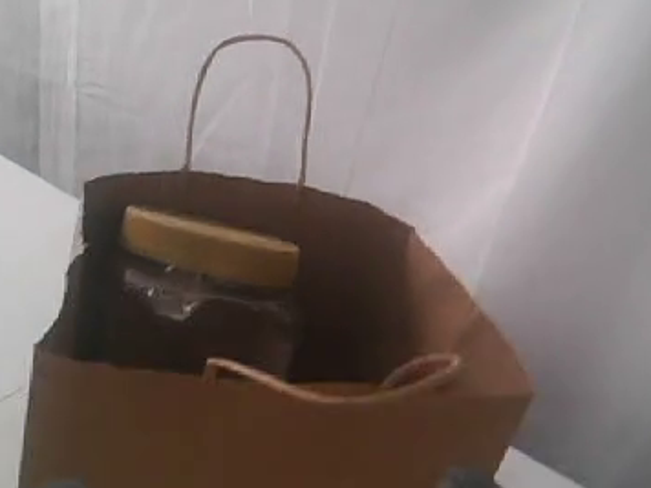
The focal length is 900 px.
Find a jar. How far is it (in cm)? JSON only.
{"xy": [202, 293], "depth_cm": 43.8}
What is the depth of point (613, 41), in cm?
65.8
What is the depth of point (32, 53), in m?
1.110
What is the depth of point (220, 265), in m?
0.434
